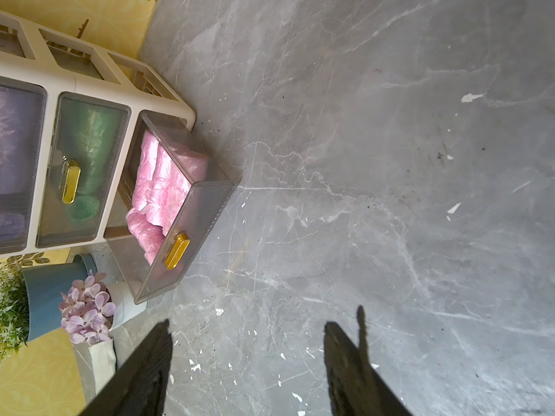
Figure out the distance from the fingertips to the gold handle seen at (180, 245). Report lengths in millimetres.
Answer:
Roughly 205 mm.
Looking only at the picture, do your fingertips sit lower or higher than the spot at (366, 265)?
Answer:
Lower.
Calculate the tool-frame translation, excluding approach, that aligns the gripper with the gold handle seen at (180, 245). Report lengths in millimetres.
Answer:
Left by 69 mm, down by 94 mm.
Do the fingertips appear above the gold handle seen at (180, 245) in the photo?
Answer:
No.
